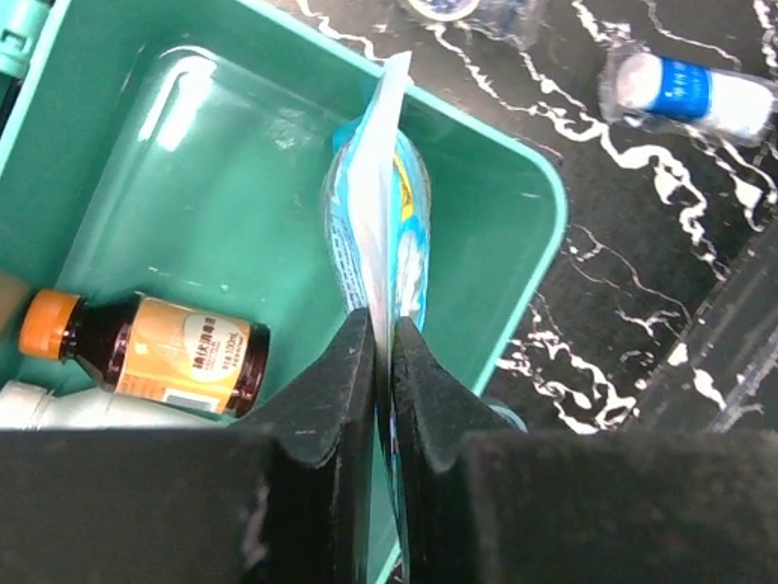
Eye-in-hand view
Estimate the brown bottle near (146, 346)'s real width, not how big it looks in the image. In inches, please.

Close to 1.6 in.

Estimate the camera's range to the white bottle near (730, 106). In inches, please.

Around 12.1 in.

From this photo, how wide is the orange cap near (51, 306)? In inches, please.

Something like 0.6 in.

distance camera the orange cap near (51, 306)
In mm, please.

The orange cap near (51, 306) sits about 241 mm away.

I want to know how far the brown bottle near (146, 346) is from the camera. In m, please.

It's 0.243 m away.

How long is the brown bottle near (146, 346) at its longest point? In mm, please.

My estimate is 98 mm.

